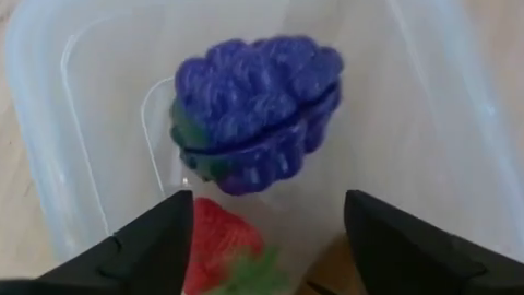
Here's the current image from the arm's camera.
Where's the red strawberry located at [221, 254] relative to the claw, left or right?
left
